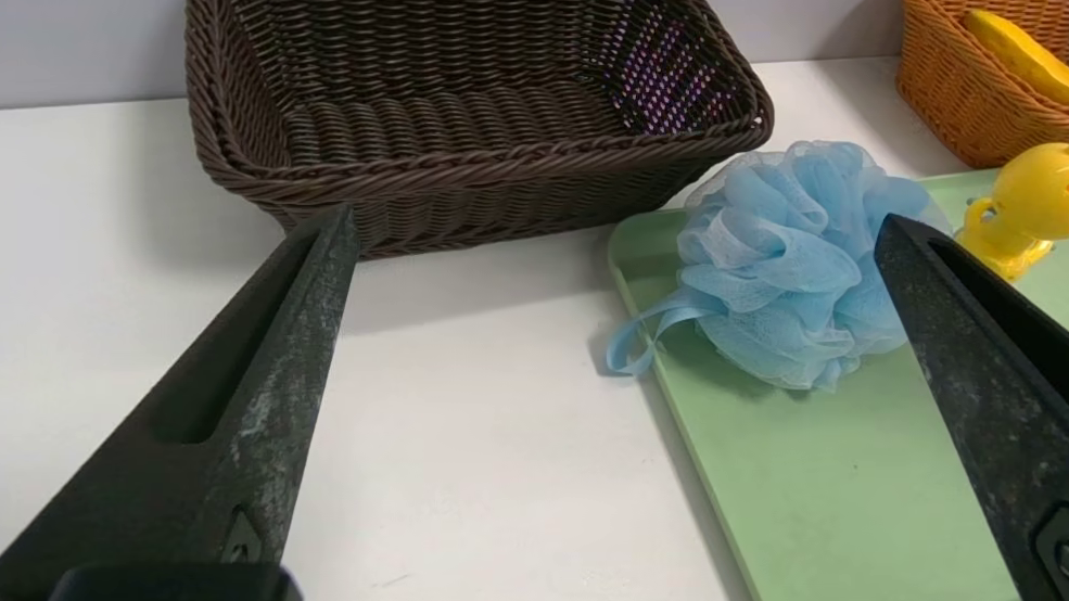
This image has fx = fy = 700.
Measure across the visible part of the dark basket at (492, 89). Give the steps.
Actual span ≈ 29.5 cm
Edge pixels: (190, 99), (768, 99)
Apparent span = 768 − 190 = 578 px
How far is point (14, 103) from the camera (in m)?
0.43
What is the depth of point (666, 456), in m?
0.35
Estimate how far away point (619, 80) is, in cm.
50.4
